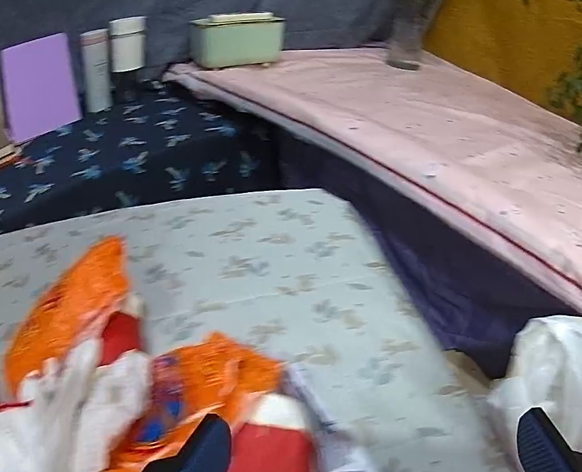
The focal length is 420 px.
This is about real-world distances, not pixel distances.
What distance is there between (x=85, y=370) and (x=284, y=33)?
3.524ft

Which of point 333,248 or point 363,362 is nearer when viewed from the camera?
point 363,362

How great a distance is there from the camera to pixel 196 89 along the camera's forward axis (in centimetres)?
85.5

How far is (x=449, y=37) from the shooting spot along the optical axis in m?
1.08

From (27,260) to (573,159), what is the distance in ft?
2.80

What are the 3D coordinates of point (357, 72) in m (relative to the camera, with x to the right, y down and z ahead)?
(0.140, -0.388, 0.934)

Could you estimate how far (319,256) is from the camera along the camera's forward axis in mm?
413

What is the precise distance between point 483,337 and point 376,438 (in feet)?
1.69

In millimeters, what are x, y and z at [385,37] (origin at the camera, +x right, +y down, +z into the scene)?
(270, -646, 1227)

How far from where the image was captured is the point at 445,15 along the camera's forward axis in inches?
41.40

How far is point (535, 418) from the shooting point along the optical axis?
0.292ft

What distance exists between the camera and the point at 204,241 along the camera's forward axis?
426 millimetres

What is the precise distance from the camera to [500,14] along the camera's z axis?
0.92m

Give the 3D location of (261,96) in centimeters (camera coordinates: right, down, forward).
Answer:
(-5.8, -24.5, 71.6)

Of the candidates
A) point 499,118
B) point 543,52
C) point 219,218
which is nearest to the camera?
point 219,218

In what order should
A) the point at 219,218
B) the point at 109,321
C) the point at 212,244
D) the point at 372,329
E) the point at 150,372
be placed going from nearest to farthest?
the point at 150,372, the point at 109,321, the point at 372,329, the point at 212,244, the point at 219,218

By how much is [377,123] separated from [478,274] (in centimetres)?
28.7

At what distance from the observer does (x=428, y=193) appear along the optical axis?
1.583 ft

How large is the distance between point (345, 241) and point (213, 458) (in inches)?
13.92

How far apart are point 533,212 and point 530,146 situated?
289mm

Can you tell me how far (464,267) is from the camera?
25.17 inches

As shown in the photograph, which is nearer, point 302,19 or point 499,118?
point 499,118

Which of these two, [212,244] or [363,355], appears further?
[212,244]
